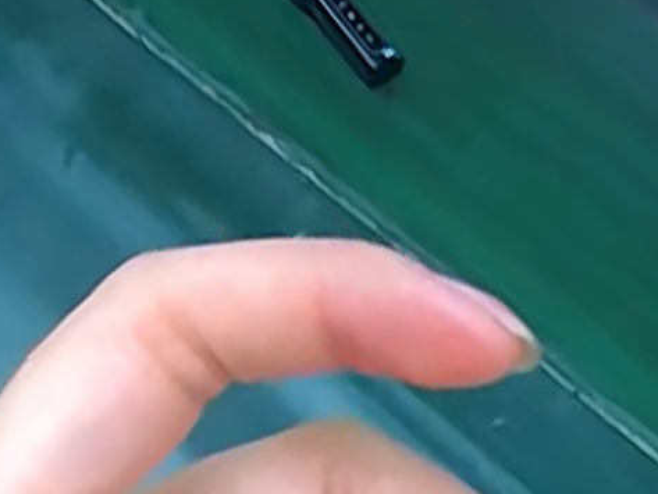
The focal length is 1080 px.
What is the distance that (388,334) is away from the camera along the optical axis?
10.3 centimetres

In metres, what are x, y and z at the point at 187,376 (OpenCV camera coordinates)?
(-0.014, 0.013, 0.107)

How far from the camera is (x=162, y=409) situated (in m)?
0.106

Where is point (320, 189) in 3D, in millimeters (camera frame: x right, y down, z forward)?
(-3, -20, 386)

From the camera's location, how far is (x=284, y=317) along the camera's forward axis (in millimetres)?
105

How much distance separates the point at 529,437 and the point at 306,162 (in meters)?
0.130

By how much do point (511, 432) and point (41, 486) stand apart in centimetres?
24.8

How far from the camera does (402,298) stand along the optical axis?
102 millimetres

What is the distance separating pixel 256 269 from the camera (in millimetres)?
106

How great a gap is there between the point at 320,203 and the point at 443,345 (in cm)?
28.3

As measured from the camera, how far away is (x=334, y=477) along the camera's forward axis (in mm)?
123

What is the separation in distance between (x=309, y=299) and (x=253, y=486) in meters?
0.030

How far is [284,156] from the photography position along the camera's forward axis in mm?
396

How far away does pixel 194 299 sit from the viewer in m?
0.106

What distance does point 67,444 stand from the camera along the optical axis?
10.1 cm

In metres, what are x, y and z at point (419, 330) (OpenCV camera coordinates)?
(0.009, 0.008, 0.103)
